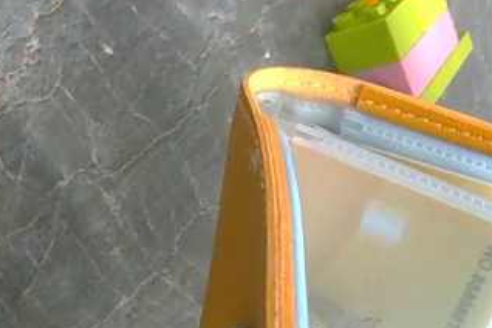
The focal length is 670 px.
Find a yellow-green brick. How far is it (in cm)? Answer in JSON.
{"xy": [376, 34], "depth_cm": 28.3}
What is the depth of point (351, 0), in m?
0.317
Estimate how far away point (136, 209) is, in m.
0.210
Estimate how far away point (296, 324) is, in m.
0.104
